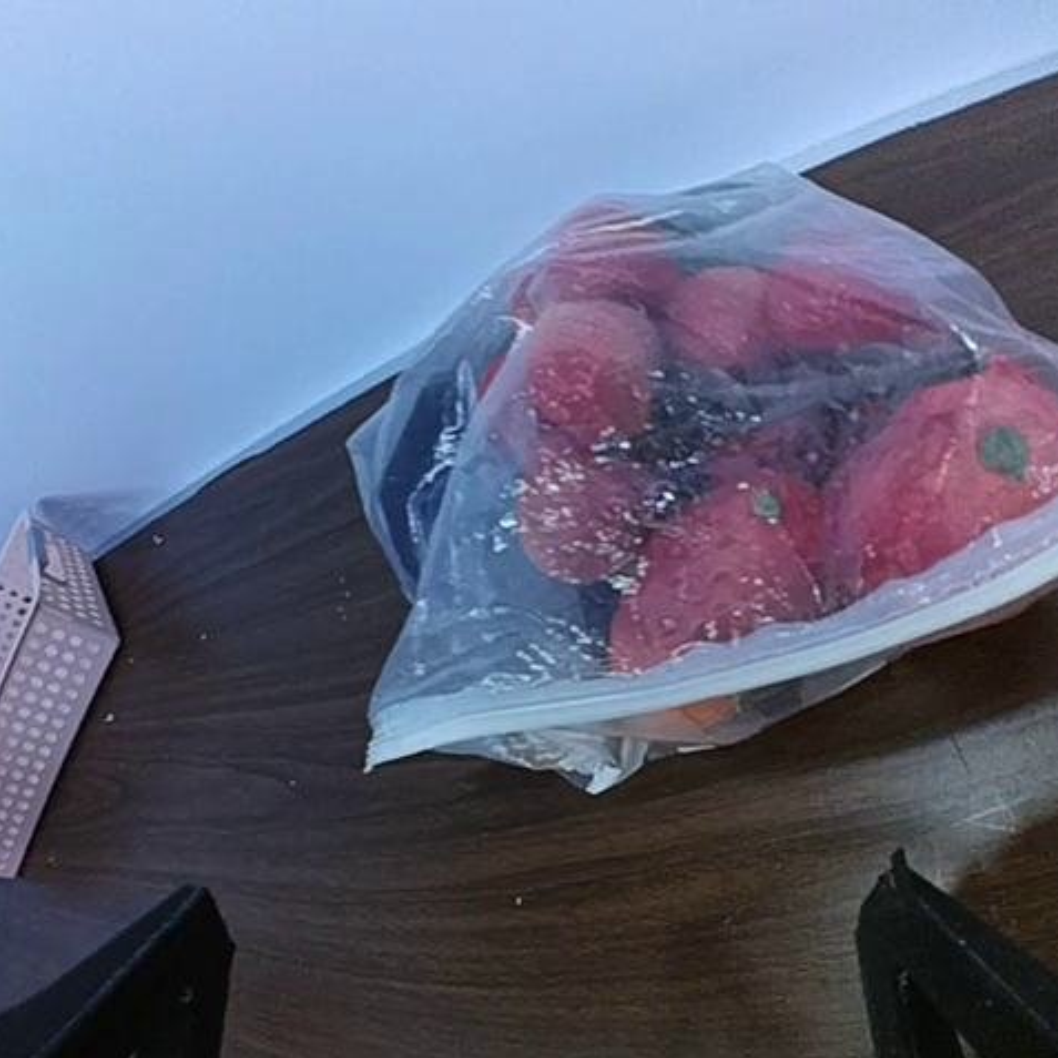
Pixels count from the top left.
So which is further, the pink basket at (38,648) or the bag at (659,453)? the pink basket
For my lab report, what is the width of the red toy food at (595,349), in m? 0.029 m
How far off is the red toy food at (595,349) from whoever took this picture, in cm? 17.4 cm
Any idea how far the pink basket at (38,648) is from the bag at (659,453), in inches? 20.3 in
